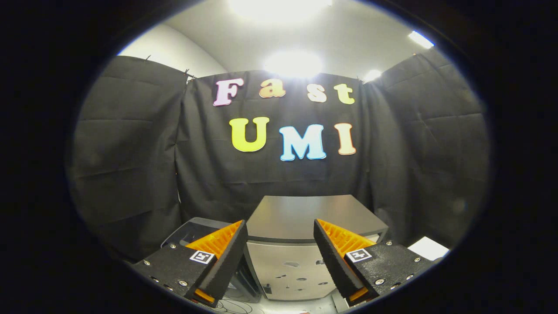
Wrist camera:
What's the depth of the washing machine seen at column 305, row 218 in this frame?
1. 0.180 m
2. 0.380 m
2

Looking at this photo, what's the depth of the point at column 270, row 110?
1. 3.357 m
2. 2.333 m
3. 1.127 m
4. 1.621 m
3

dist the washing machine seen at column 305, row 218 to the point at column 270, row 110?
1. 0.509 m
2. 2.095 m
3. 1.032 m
3

